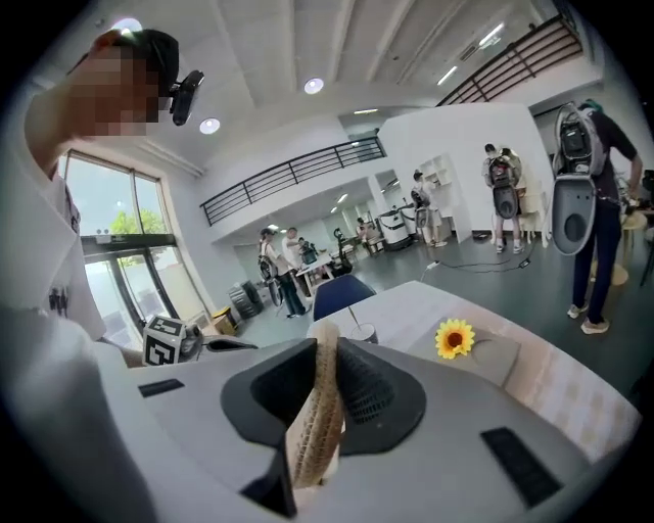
1. Pixel (428, 193) or pixel (408, 316): which one is farther away from the camera?
Pixel (428, 193).
2. Distance between pixel (428, 193) and pixel (351, 285) please
~3.34 m.
3. Work out how far pixel (364, 265) is from the camera's viewpoint.
~3.97 m.
4. What is the distance between the camera and pixel (470, 296)?
~1.32 m.
5. Give the depth of pixel (351, 285) relative to the camera.
~1.05 m.
